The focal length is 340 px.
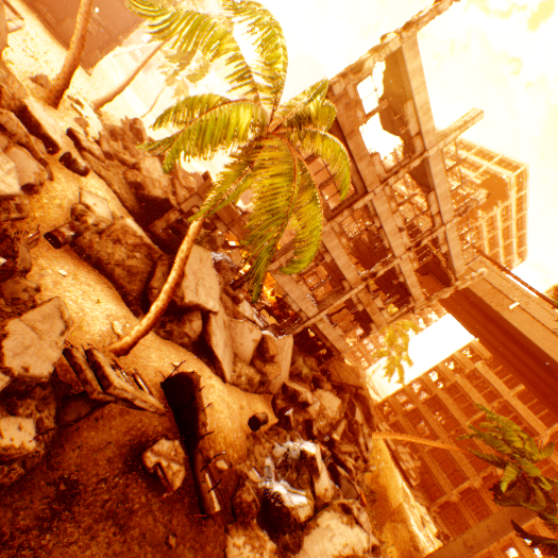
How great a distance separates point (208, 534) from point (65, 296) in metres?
7.05

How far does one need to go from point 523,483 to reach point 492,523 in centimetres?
772

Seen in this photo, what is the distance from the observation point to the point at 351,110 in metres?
13.2

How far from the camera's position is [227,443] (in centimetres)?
1078

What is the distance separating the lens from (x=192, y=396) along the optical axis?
29.9 ft

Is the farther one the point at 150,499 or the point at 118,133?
the point at 118,133

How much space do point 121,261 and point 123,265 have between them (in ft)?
0.41

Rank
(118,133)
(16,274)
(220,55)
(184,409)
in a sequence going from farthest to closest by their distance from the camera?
(118,133)
(184,409)
(16,274)
(220,55)

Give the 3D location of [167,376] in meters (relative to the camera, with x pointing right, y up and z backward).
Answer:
(-3.25, -2.89, -10.18)

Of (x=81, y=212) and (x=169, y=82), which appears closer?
(x=81, y=212)

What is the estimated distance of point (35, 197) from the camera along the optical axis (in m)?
10.9

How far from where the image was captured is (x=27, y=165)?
10482mm

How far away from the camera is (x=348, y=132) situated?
44.8 feet

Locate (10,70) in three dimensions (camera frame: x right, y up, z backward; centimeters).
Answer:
(-1012, 788, -1373)

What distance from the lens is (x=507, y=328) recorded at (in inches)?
1107

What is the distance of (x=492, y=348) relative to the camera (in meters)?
35.3

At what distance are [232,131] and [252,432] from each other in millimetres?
10453

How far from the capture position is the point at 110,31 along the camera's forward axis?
30407mm

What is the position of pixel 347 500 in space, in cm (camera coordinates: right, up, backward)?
(236, -759, -1139)

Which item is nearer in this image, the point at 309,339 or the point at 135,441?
the point at 135,441

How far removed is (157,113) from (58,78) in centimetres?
5436

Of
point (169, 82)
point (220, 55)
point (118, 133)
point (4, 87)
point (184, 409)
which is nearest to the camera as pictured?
point (220, 55)

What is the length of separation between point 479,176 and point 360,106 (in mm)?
53966
